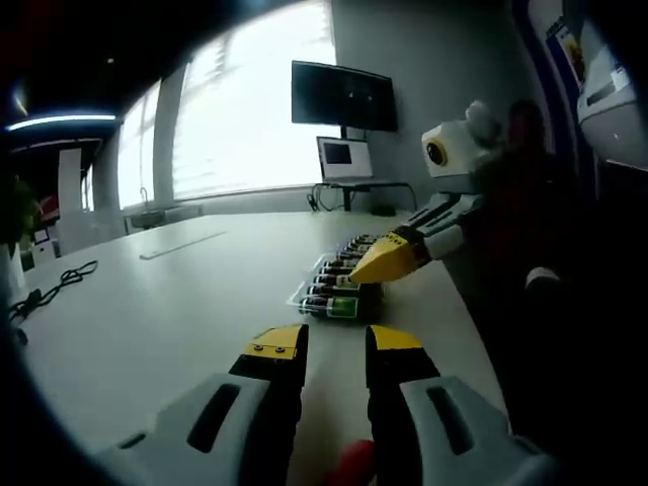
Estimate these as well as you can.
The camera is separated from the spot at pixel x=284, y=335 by 0.099 m.
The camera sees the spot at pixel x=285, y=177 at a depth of 1.562 m.
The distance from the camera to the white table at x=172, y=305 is 0.217 m.
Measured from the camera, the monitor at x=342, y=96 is 1.001 m away.
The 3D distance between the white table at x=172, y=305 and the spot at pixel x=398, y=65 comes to 1.594 m.
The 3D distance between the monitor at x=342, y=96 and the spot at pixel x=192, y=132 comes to 1.790 m.
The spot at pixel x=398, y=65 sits 1.003 m from the camera.
